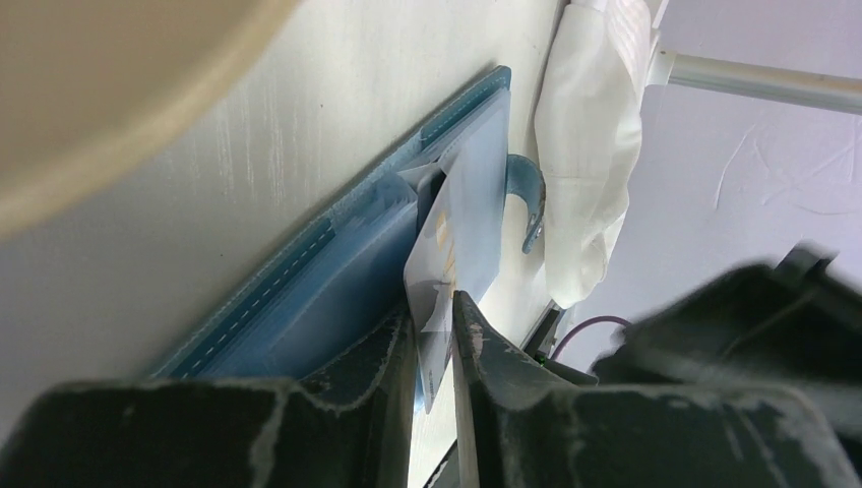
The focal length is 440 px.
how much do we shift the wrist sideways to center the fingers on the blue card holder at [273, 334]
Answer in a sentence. My estimate is 3 cm to the left.
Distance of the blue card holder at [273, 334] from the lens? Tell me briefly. 9 cm.
